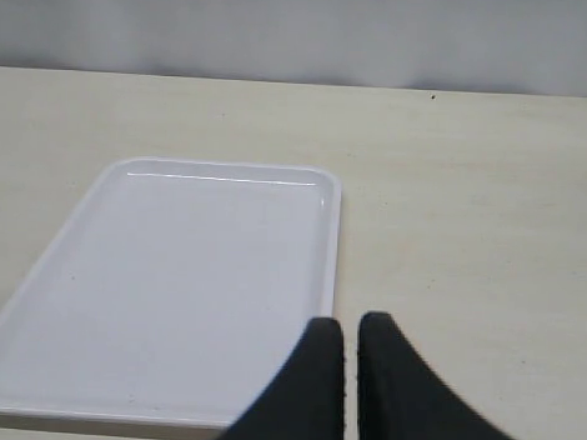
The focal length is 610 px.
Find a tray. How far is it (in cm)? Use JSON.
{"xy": [179, 285], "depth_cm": 39.9}
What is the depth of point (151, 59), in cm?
68.8
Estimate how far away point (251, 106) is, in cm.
62.0
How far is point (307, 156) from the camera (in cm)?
54.2
